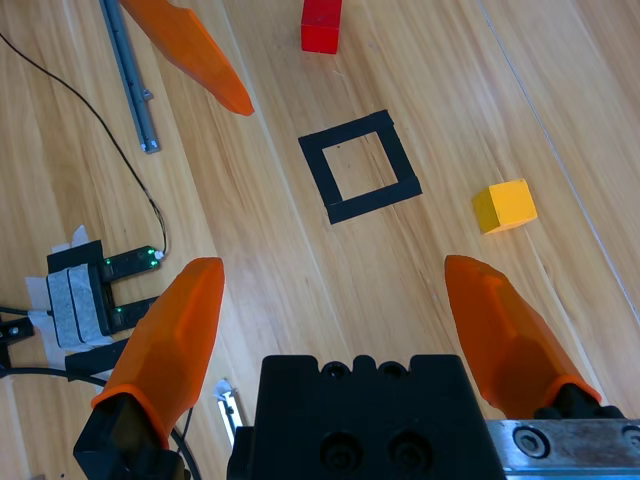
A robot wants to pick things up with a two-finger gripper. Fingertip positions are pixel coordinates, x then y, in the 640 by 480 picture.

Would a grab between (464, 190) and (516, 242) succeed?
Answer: Yes

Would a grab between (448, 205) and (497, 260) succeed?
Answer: No

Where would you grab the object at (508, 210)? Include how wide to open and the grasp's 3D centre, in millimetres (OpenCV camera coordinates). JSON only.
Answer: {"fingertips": [[493, 176], [504, 246]], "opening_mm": 74, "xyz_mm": [184, -38, 400]}

